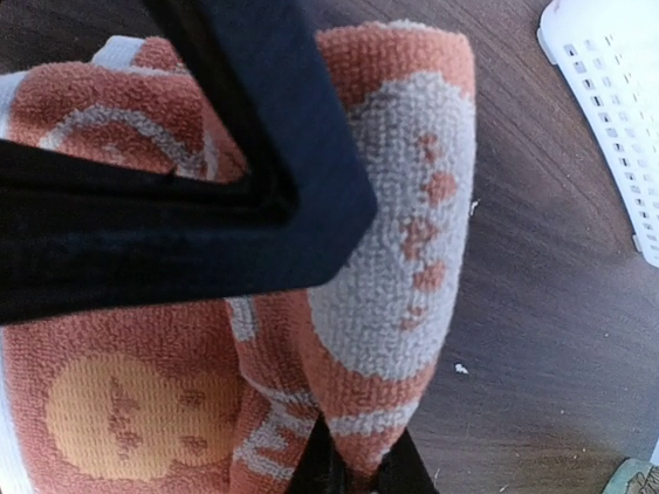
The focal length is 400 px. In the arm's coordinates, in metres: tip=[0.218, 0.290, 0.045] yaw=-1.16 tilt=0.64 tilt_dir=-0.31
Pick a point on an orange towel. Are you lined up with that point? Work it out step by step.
Orange towel: pixel (193, 397)
Where the gripper would land if it went straight down: (312, 378)
Error right in the picture ≈ -0.040 m
Error up in the picture ≈ 0.003 m
Picture right, in the arm's axes = (cos(yaw), sin(yaw)) = (cos(-1.16), sin(-1.16)) = (0.399, -0.917)
Picture up, in the arm's axes = (-sin(yaw), cos(yaw)) = (0.917, 0.399)
Move = error right * picture right + error up * picture up = -0.040 * (0.399, -0.917) + 0.003 * (0.917, 0.399) = (-0.013, 0.038) m
New position = tip + move = (0.218, 0.290) + (-0.013, 0.038) = (0.205, 0.328) m
Distance to move = sqrt((-0.013)^2 + 0.038^2) = 0.040 m
Lined up (within 0.02 m)? 0.040 >= 0.02, so no
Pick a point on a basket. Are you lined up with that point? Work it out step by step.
Basket: pixel (631, 32)
Where the gripper would land if it went straight down: (312, 378)
Error right in the picture ≈ 0.119 m
Error up in the picture ≈ 0.129 m
Picture right, in the arm's axes = (cos(yaw), sin(yaw)) = (cos(-1.16), sin(-1.16)) = (0.399, -0.917)
Picture up, in the arm's axes = (-sin(yaw), cos(yaw)) = (0.917, 0.399)
Move = error right * picture right + error up * picture up = 0.119 * (0.399, -0.917) + 0.129 * (0.917, 0.399) = (0.166, -0.058) m
New position = tip + move = (0.218, 0.290) + (0.166, -0.058) = (0.384, 0.232) m
Distance to move = sqrt(0.166^2 + (-0.058)^2) = 0.176 m
Lined up (within 0.02 m)? 0.176 >= 0.02, so no
